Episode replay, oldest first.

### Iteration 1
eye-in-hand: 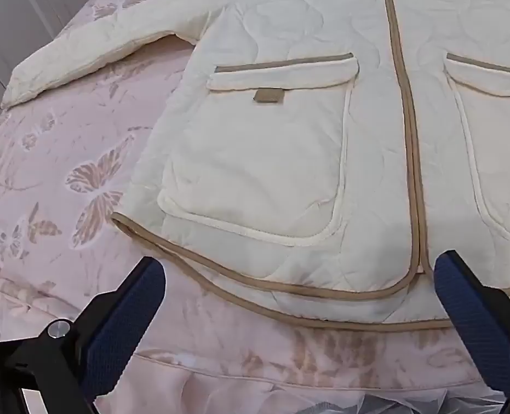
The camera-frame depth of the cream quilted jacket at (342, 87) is 12.0 in.
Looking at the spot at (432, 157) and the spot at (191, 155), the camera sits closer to the spot at (432, 157).

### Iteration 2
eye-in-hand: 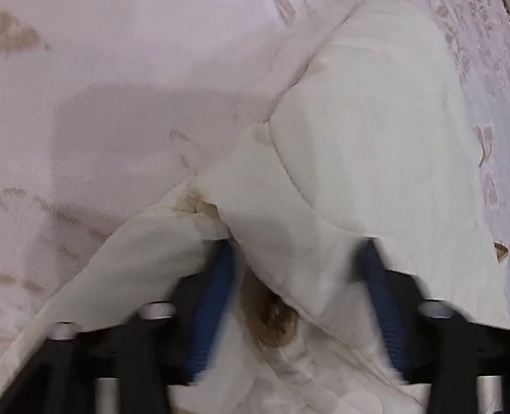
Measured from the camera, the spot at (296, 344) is 5.6 in away.
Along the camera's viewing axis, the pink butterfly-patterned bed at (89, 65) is 4.3 in out.
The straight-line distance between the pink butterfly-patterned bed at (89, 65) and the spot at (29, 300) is 3.5 in.
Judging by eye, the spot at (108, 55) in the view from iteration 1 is 16.9 in from the camera.

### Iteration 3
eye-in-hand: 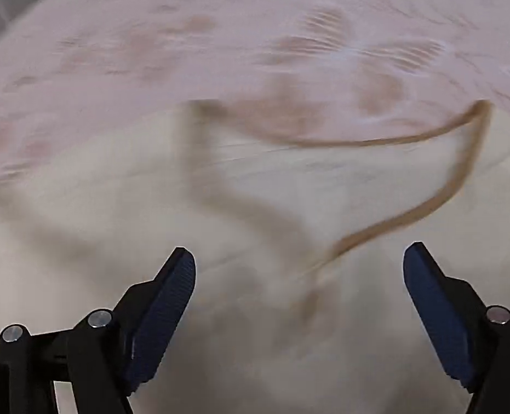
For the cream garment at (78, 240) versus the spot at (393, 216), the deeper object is the cream garment at (78, 240).
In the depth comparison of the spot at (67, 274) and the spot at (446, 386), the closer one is the spot at (446, 386).
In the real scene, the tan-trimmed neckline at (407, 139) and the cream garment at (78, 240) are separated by 8.2 in, point to point.
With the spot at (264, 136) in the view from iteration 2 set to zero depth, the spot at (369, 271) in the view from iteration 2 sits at -0.8 in.

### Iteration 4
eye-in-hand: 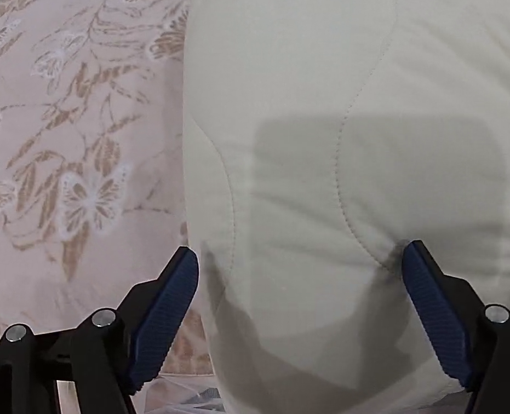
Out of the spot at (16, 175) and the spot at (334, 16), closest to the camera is the spot at (334, 16).
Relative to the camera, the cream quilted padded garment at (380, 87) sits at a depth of 4.6 in.
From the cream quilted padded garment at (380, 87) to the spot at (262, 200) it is 2.5 in.
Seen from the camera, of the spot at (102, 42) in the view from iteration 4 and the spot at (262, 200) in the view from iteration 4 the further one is the spot at (102, 42) in the view from iteration 4.
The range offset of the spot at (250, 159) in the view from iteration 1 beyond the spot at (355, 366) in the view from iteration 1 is 2.3 in.
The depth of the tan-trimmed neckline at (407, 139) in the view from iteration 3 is 7.2 in.
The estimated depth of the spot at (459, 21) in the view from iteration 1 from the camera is 12.5 in.
